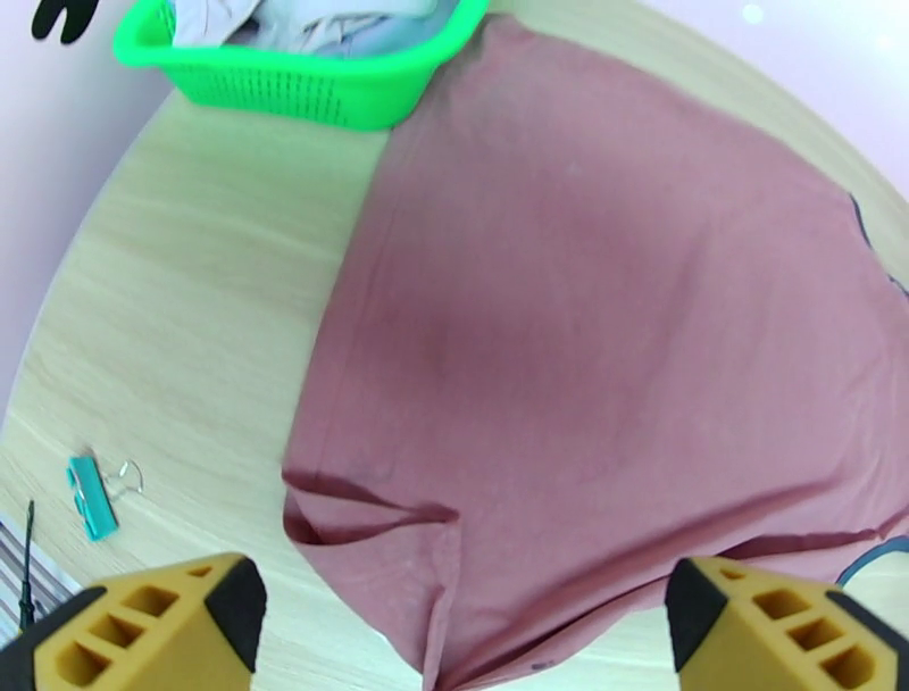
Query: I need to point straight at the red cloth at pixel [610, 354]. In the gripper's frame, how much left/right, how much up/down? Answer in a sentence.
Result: Aligning the claw with the red cloth at pixel [610, 354] in the end effector's frame takes 0.088 m to the right and 0.043 m down.
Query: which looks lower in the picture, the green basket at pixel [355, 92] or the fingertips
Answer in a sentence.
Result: The fingertips are lower in the picture.
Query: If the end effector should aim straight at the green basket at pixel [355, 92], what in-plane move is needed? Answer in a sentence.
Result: Along its own axes, the gripper should go toward the green basket by 0.063 m to the left and 0.109 m up.
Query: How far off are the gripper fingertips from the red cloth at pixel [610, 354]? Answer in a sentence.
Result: The red cloth is located 0.213 m from the end effector's fingertips.
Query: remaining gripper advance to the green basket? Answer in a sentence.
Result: The along-axis distance from the fingertips to the green basket works out to 0.221 m.
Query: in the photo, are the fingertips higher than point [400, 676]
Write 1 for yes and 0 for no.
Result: 1.
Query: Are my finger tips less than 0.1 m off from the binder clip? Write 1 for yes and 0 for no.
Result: 0
